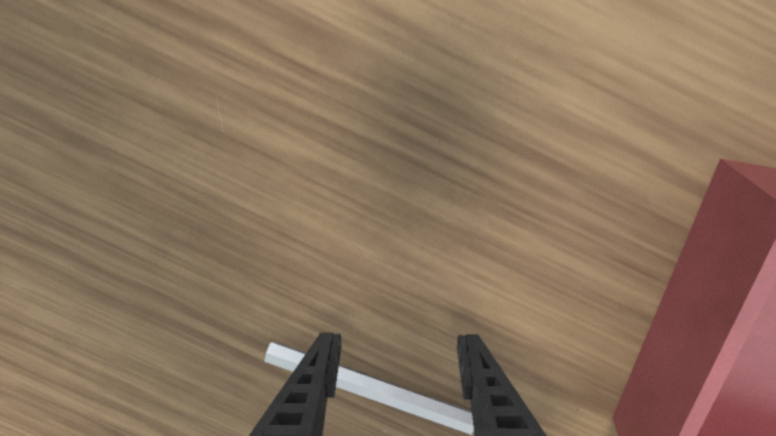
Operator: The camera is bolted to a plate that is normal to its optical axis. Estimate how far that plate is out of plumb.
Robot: around 65°
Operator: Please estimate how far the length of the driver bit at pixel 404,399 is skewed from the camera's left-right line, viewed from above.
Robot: around 17°
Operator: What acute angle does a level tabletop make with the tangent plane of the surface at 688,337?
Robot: around 90°
